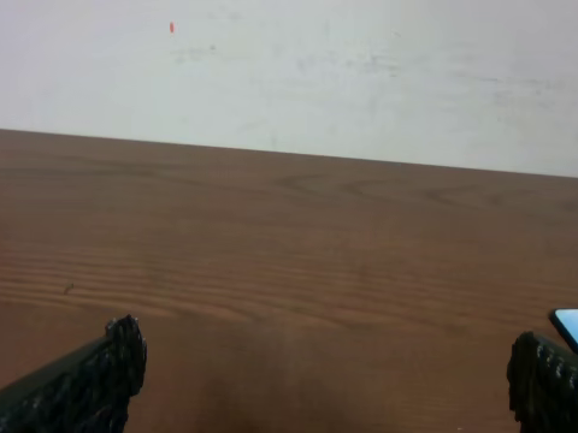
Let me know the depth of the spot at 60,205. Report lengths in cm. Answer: Roughly 46.0 cm
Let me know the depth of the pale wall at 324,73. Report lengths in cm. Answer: Roughly 54.8 cm
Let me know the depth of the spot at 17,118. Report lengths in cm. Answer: Roughly 62.8 cm
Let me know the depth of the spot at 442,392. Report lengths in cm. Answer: Roughly 26.6 cm
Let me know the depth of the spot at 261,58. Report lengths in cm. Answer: Roughly 54.5 cm
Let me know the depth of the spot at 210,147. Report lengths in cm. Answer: Roughly 62.1 cm
